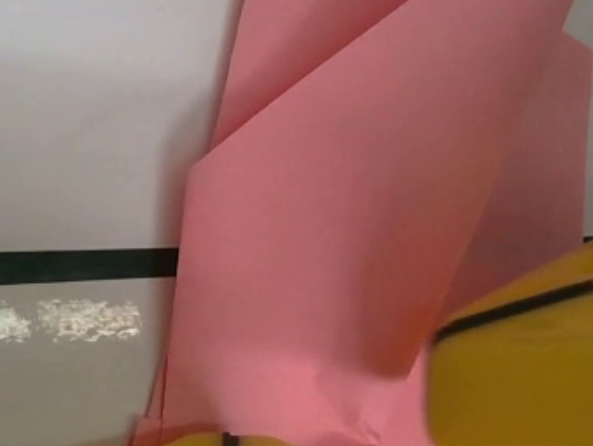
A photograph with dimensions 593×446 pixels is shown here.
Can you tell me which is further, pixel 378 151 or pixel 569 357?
pixel 378 151

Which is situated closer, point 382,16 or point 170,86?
point 170,86

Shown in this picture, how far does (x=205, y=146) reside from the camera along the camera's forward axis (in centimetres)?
10.0

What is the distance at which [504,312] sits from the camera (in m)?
0.09

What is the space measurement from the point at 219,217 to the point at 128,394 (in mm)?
28

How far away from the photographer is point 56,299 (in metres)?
0.09

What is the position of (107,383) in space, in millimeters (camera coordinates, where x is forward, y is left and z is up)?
(88, 25, -21)

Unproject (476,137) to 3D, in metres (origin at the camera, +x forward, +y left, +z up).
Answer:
(0.134, -0.033, 0.016)

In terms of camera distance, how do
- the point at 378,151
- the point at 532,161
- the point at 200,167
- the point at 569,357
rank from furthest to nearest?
the point at 532,161 → the point at 378,151 → the point at 200,167 → the point at 569,357

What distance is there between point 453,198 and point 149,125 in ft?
0.20

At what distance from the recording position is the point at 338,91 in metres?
0.11

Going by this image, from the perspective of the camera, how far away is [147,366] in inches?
3.61

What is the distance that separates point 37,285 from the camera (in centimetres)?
8.3

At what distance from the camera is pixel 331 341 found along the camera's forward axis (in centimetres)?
11.0

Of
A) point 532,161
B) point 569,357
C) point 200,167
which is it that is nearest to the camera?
point 569,357

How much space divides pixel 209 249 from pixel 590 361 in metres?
0.05

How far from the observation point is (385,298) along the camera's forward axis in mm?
118

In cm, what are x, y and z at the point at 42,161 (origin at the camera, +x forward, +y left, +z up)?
(8.5, 3.2, 0.8)

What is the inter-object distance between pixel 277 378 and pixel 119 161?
3.9 centimetres

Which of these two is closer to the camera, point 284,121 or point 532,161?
point 284,121

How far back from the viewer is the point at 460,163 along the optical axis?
5.14 inches

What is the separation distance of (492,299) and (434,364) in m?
0.02
